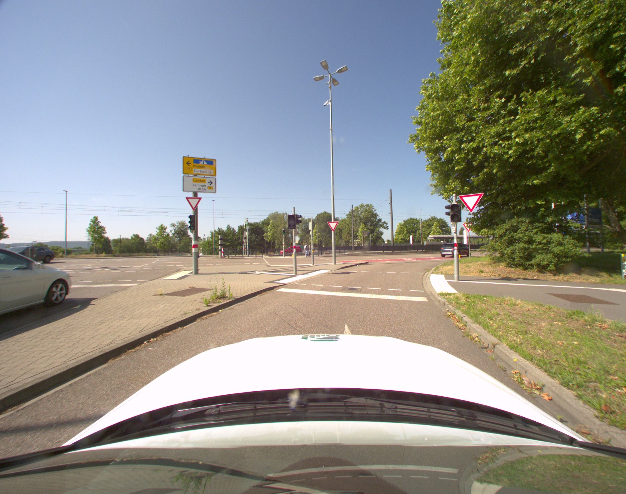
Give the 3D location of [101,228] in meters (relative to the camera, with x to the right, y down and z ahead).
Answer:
(-42.73, -3.37, 46.33)

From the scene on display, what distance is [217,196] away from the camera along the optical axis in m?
12.8

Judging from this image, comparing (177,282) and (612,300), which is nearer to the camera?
(612,300)

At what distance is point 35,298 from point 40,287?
25 cm

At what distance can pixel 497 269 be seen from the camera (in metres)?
11.6

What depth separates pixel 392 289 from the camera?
8.03 metres

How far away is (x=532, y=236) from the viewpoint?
35.8 ft

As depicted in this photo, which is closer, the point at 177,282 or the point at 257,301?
the point at 257,301

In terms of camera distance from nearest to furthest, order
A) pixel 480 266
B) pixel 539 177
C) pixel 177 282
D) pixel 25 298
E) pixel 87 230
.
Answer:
pixel 25 298 → pixel 177 282 → pixel 539 177 → pixel 480 266 → pixel 87 230

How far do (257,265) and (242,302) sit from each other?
10.1 meters

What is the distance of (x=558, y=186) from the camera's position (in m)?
10.8

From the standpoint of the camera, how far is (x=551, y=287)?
778cm

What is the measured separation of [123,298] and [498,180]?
1527 centimetres

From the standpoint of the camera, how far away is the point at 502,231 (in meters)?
12.1

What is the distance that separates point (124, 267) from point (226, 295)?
14571 mm

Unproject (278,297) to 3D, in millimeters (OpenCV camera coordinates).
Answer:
(-1136, 1496, 6793)

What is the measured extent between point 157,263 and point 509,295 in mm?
22940

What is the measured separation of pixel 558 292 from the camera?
6984 millimetres

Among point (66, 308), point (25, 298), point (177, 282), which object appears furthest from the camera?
point (177, 282)

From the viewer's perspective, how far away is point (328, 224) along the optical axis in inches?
683

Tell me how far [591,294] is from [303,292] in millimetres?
8260

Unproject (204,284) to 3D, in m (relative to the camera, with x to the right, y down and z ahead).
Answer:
(-4.22, 1.42, 8.73)

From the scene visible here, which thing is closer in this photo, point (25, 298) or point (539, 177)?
point (25, 298)
